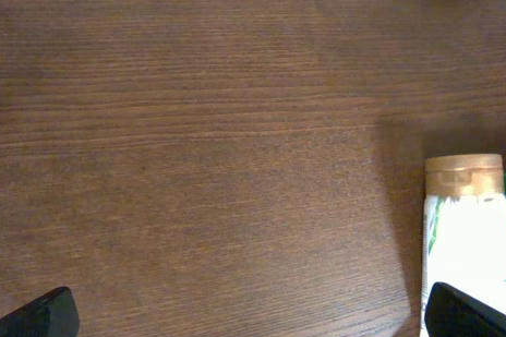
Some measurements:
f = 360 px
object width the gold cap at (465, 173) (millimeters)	27
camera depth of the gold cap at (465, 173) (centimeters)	23.6
